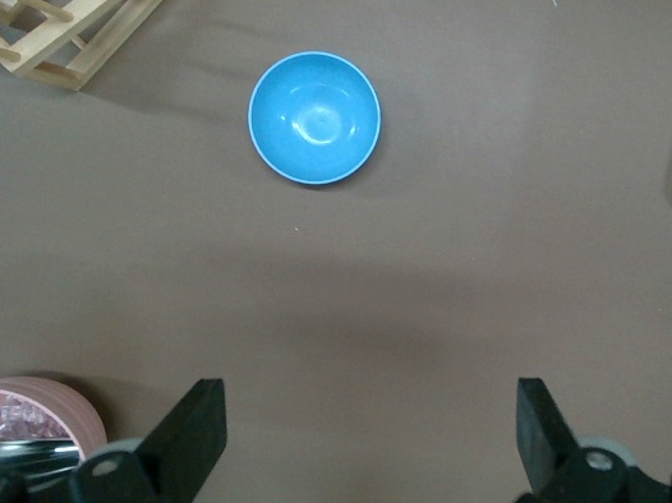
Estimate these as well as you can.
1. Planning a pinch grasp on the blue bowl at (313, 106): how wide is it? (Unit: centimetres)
13.5
